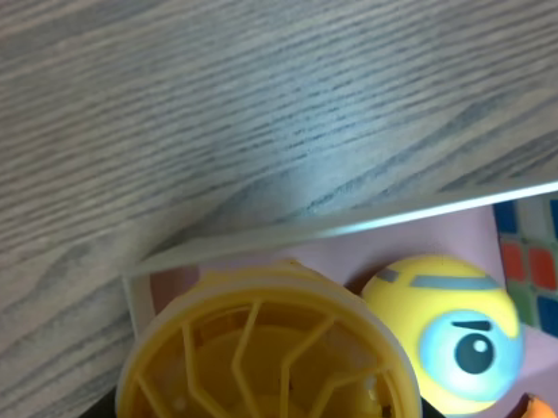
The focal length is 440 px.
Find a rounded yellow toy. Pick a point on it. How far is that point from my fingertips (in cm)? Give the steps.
Where the fingertips would meet: at (265, 400), depth: about 9.5 cm
Rounded yellow toy: at (438, 302), depth: about 14.7 cm
Ahead = object depth - fingertip depth = 14.7 - 9.5 = 5.2 cm
Right of the fingertips: about 5.7 cm
Down from the fingertips: about -1.4 cm
Distance = sqrt(ahead^2 + right^2 + down^2) = sqrt(5.2^2 + 5.7^2 + (-1.4)^2) = 7.8 cm
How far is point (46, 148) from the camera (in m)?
0.185
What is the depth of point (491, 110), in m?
0.185
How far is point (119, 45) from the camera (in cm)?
18.2
